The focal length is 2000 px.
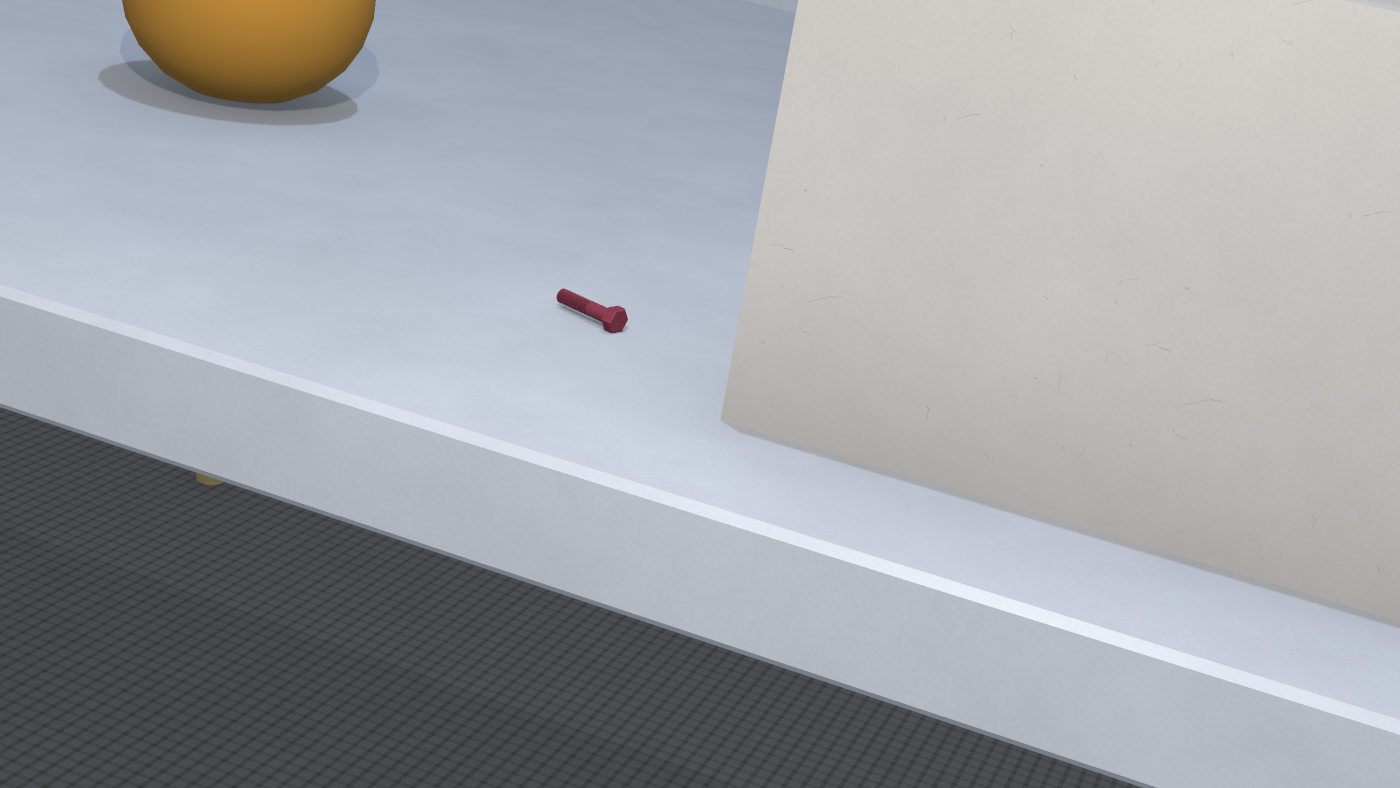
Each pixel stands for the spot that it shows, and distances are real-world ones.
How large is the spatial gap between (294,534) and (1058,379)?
1.58 metres

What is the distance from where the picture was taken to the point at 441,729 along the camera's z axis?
1.64m

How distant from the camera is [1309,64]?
39.3 cm

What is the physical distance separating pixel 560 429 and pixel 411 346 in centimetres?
5.4

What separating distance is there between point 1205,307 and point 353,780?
4.039 feet

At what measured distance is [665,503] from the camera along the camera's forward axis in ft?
1.35

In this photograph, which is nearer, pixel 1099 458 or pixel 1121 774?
pixel 1121 774

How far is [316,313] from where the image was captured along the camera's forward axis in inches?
18.94

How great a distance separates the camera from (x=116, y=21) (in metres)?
0.76

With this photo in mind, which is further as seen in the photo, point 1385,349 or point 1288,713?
point 1385,349

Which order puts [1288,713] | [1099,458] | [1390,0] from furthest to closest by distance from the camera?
[1390,0]
[1099,458]
[1288,713]

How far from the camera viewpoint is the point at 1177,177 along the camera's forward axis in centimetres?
40.8

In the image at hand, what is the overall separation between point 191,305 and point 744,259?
180 millimetres

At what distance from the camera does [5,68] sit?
0.66 metres

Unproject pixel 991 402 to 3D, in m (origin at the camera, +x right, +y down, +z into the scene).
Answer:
(0.063, 0.002, 0.434)

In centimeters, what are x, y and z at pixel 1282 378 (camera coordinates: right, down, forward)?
(11.9, -0.3, 41.1)

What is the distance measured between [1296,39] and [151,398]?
0.26 meters

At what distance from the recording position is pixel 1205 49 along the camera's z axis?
0.40 m

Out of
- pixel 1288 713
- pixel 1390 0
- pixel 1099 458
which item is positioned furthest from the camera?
pixel 1390 0

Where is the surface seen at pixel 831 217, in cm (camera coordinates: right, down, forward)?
(2.9, -3.8, 43.7)

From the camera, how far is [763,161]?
72.0 cm

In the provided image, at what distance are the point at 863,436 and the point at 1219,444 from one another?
77 mm
